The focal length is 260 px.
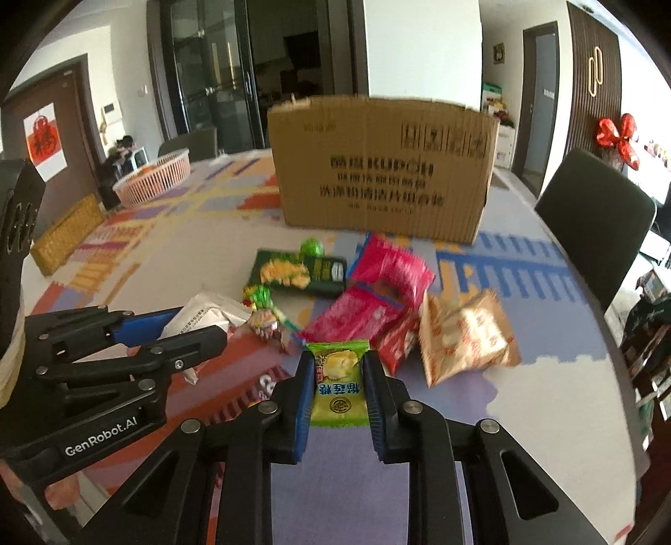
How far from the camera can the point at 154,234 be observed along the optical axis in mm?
360

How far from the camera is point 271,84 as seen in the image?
9.096ft

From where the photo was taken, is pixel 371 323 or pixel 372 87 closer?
pixel 371 323

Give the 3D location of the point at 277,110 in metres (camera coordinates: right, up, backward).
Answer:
(-0.062, 0.180, -0.210)

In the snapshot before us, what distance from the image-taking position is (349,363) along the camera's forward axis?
0.108 metres

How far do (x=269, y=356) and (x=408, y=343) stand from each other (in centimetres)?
10.3

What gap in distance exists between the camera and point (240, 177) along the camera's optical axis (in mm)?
503

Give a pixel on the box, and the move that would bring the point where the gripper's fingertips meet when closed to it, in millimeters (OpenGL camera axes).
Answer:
[384, 167], offset (43, 155, -101)

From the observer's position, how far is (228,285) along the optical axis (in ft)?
0.817

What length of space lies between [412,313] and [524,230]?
0.838 feet

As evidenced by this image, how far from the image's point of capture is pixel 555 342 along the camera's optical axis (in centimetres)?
16.9

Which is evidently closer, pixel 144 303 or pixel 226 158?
pixel 144 303

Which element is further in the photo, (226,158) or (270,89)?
(270,89)

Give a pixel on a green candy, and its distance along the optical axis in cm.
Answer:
[339, 388], 10.0 cm

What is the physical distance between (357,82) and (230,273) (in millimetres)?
1330

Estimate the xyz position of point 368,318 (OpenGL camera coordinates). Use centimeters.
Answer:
(2.2, -2.2, -18.8)

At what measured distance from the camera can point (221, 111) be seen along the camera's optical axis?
4.446 ft

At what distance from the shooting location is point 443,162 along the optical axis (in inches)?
8.24

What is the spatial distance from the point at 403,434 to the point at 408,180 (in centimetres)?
23.1
